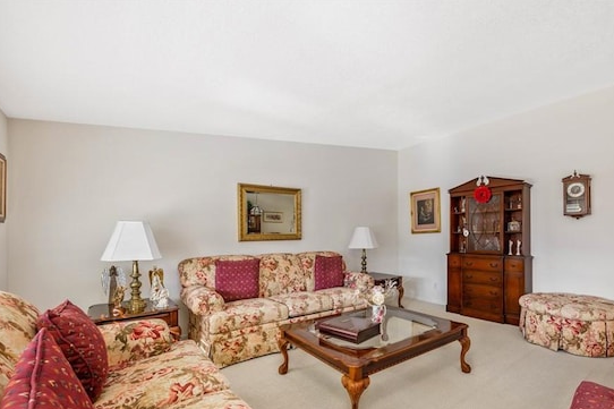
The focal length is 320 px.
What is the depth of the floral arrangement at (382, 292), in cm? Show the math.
Opposite edges: (390, 279), (371, 304)
Physical size: about 27.1 cm
Size in the image = sqrt((390 - 371)^2 + (304 - 279)^2) = 31 px
Depth = focal length * physical size / size in the image = 320 * 27.1 / 31 = 279.7 cm
